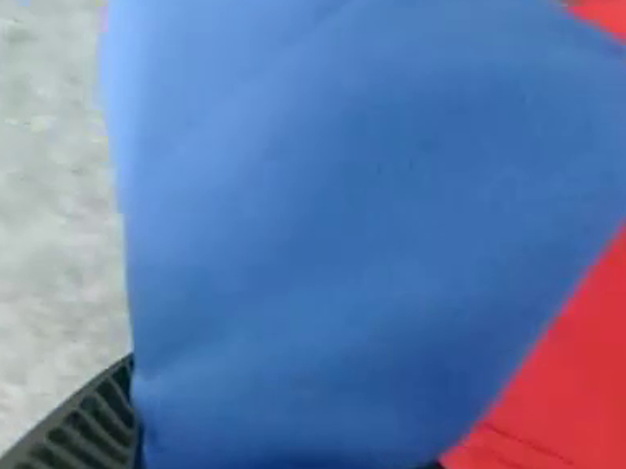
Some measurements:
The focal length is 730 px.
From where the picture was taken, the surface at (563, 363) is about 0.233 meters away.
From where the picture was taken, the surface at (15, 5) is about 0.289 meters away.
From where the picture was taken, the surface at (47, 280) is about 0.286 meters away.
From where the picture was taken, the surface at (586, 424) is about 0.230 meters away.
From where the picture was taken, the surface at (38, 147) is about 0.287 meters away.
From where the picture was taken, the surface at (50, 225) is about 0.286 meters away.
